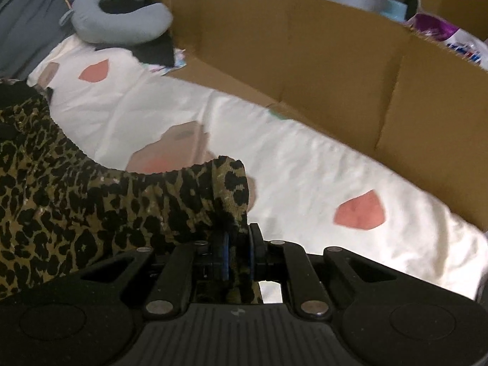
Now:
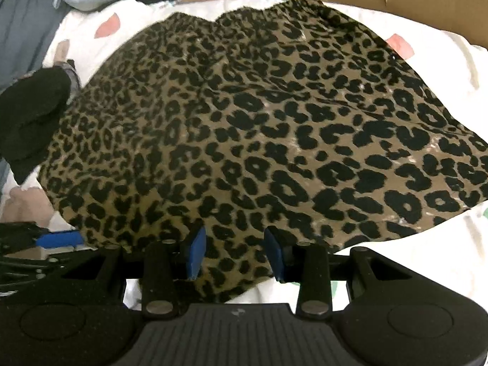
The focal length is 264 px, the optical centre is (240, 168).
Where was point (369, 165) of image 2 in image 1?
hidden
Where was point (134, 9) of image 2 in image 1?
[126, 63]
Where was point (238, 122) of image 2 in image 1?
hidden
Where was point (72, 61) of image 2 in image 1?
[51, 91]
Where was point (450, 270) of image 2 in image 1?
out of view
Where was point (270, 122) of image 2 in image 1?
hidden
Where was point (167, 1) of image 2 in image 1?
[162, 66]
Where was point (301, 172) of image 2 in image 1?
hidden
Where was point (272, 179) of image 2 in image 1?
hidden
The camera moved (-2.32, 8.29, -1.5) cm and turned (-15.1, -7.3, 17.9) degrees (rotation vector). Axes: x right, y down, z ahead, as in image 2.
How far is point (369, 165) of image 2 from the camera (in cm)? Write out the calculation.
Same point in image 1: hidden, so can't triangulate
Depth by eye ≈ 19.7 cm
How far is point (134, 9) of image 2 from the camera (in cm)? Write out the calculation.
Same point in image 1: (126, 63)
Lens distortion: too large to triangulate
Depth by eye ≈ 46.8 cm
